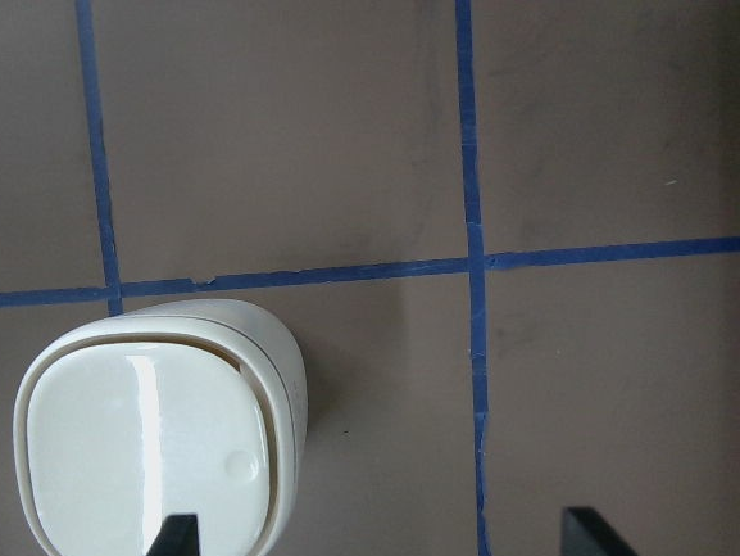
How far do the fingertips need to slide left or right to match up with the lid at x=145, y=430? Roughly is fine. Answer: Left by 9 cm
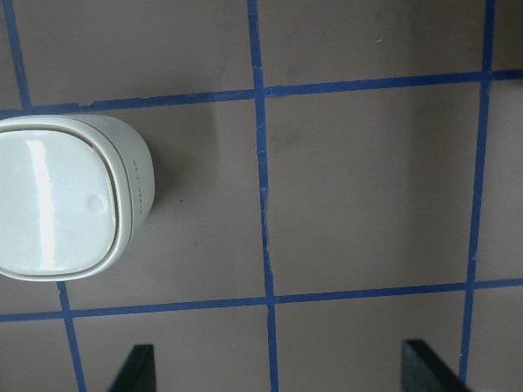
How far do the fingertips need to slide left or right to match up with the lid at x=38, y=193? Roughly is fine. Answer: Left by 16 cm
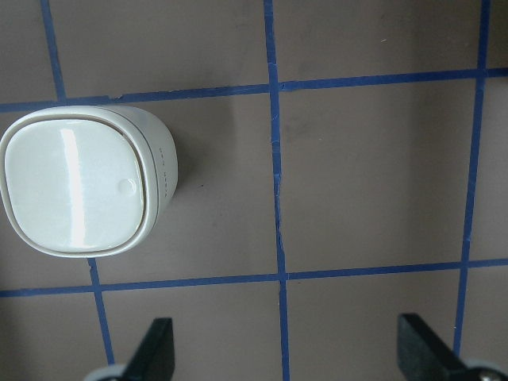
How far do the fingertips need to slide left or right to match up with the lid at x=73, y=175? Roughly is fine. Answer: Left by 16 cm
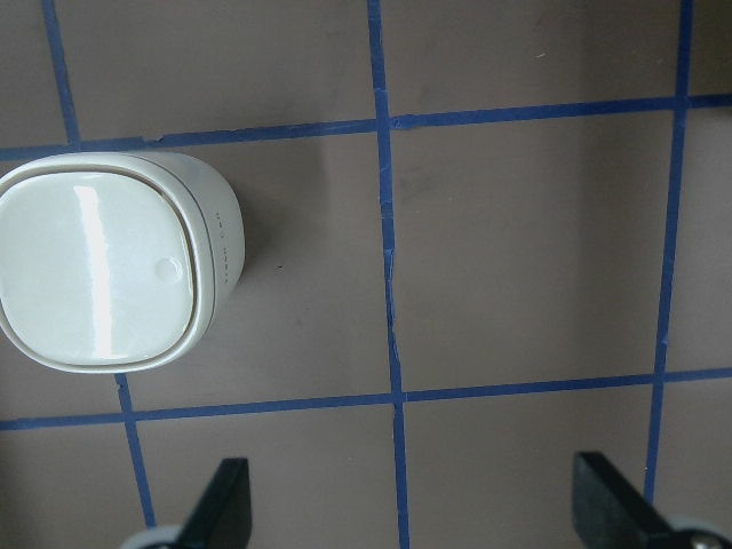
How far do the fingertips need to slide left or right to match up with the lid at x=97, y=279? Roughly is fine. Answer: Left by 16 cm
